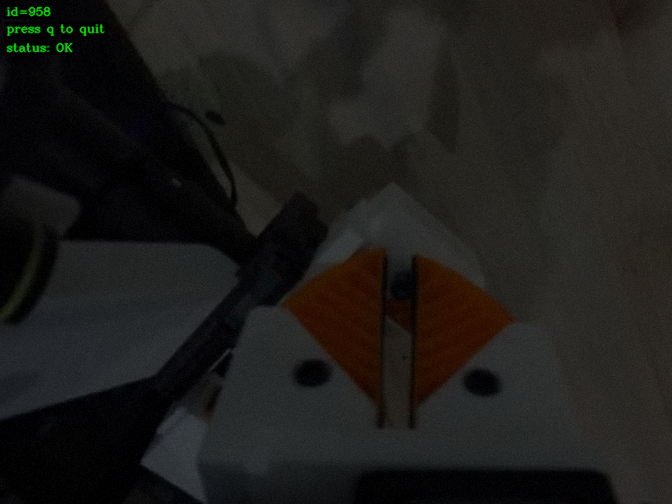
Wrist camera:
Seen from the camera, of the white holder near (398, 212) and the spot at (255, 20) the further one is the spot at (255, 20).
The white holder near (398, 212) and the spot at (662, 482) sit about forty-one centimetres from each other.
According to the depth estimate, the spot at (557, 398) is eleven centimetres from the camera.
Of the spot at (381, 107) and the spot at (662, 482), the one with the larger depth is the spot at (662, 482).
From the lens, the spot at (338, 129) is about thirty-six centimetres away.
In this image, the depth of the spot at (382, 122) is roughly thirty-five centimetres.
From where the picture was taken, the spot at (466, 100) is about thirty-three centimetres away.
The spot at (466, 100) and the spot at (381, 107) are six centimetres apart.
